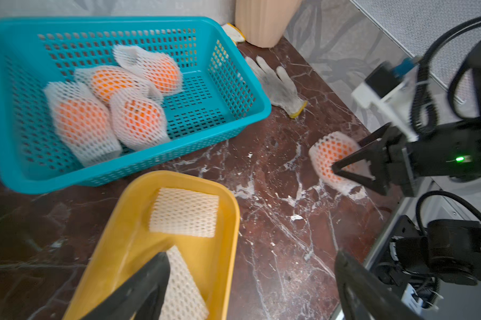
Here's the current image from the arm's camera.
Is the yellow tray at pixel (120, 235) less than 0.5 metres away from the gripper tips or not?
yes

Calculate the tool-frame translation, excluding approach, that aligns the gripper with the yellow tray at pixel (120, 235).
left 0.176 metres, down 0.108 metres

